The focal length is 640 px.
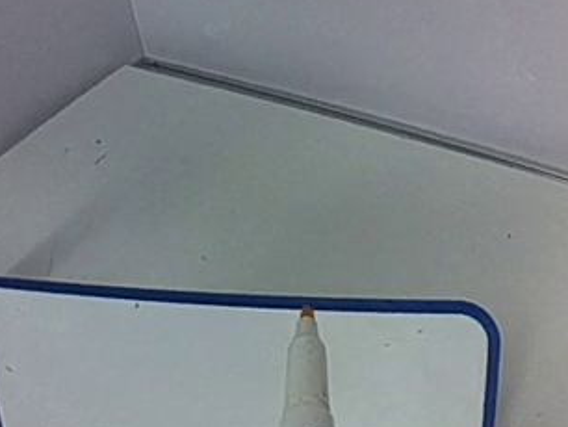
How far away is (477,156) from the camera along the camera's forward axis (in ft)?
2.219

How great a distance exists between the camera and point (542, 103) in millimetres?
630

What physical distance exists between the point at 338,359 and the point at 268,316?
0.040 metres

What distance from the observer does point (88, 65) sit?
914mm

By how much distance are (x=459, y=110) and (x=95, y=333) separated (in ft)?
1.676

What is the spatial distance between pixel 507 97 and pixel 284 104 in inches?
11.15

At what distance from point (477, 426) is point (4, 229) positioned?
0.586 metres

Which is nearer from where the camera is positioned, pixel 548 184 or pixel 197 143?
pixel 548 184

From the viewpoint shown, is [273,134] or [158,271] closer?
[158,271]

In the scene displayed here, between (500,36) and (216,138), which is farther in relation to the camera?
(216,138)

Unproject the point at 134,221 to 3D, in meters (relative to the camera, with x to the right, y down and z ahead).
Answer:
(-0.160, 0.010, 0.674)

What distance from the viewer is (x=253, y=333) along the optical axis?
0.311 meters

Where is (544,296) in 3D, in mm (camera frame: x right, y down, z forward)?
(227, 74, 524)

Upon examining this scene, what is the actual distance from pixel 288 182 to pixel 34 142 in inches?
14.86

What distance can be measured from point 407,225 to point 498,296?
0.393ft

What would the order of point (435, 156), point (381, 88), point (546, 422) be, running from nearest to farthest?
point (546, 422) < point (435, 156) < point (381, 88)

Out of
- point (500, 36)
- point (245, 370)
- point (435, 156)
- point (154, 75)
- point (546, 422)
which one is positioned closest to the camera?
point (245, 370)

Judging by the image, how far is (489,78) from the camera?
0.653 metres

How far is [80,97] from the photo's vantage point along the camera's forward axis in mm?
894

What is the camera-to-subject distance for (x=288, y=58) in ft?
2.664

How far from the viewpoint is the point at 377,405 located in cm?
30.4

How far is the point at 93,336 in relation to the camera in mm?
332

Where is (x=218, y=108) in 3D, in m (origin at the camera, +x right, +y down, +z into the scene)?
(-0.086, -0.135, 0.817)
